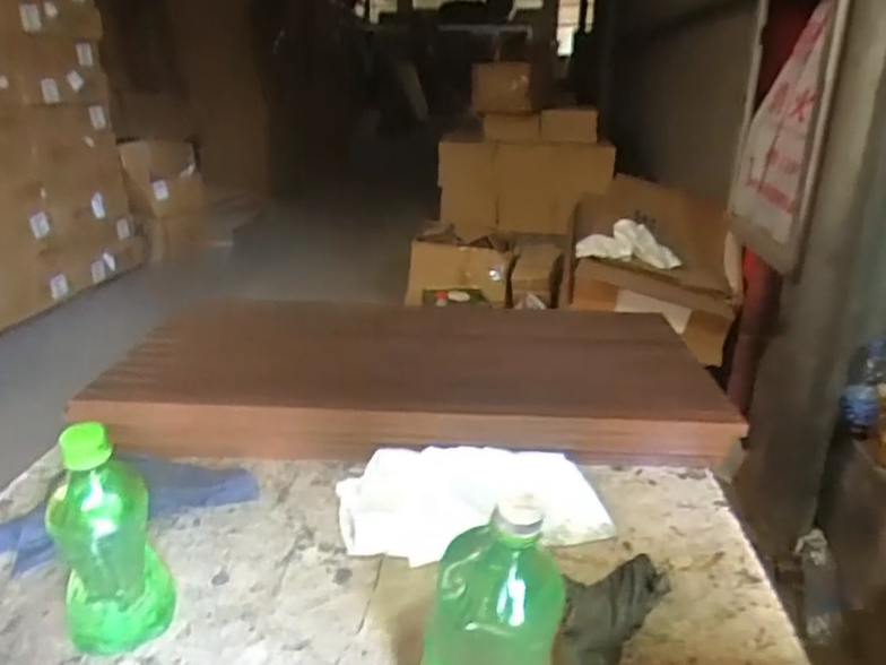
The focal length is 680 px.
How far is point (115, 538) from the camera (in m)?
0.50
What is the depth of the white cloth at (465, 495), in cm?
73.1
